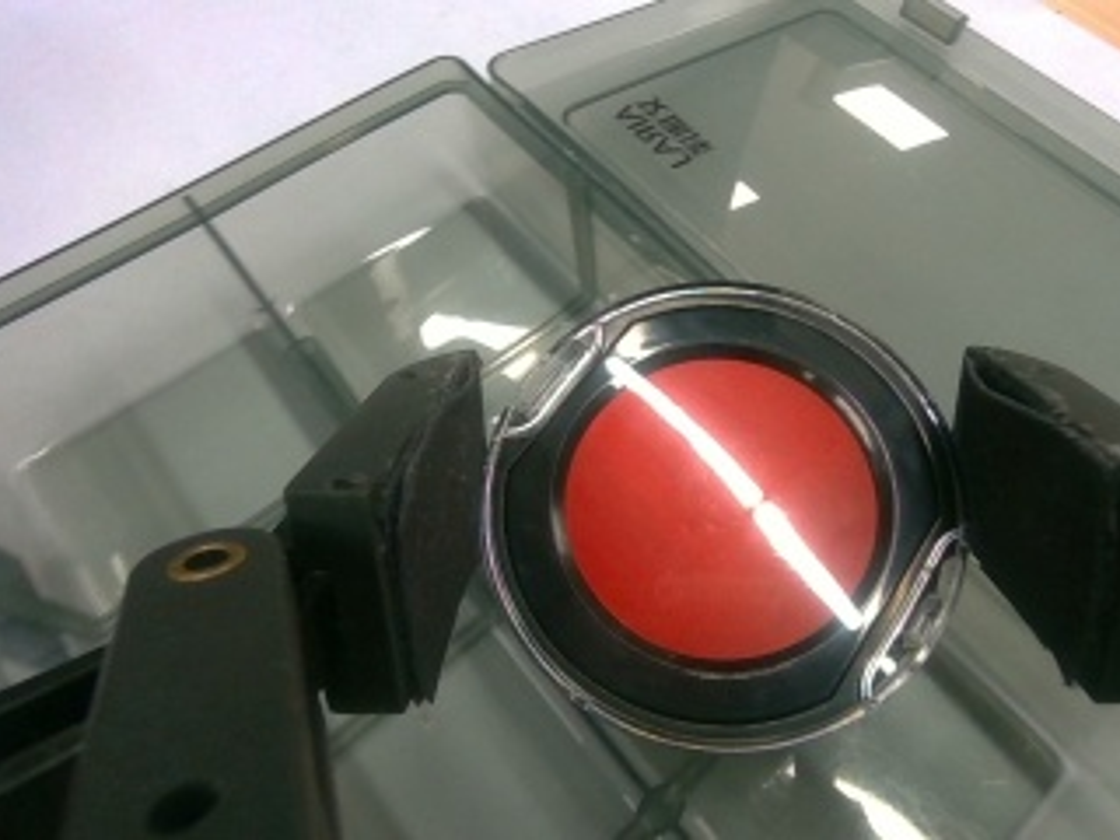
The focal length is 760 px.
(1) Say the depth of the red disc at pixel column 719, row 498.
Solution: 8.6cm.
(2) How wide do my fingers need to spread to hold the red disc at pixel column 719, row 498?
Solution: 3.5cm.
